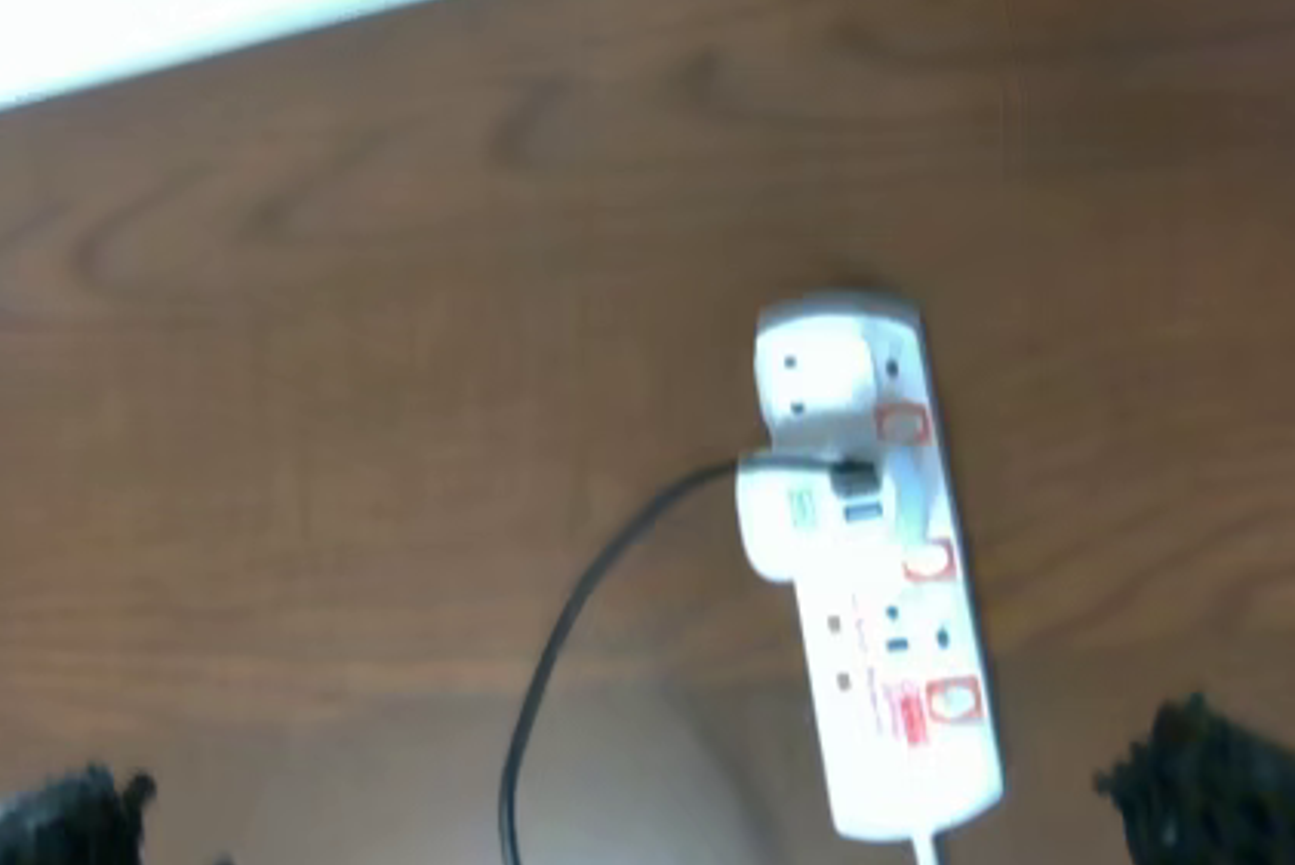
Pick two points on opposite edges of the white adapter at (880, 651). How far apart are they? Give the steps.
Actual size ~ 6.7 cm
Edge pixels: (807, 665), (976, 633)
Size in the image = sqrt((976 - 807)**2 + (665 - 633)**2) = 172 px
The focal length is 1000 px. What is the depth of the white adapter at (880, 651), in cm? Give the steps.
Depth = focal length * actual size / size in the image = 1000 * 6.7 / 172 = 39.0 cm
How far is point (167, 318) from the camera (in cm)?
51.8
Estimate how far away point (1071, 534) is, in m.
0.407
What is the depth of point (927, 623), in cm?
38.8
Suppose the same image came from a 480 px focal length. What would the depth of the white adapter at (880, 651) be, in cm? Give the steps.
Depth = focal length * actual size / size in the image = 480 * 6.7 / 172 = 18.7 cm
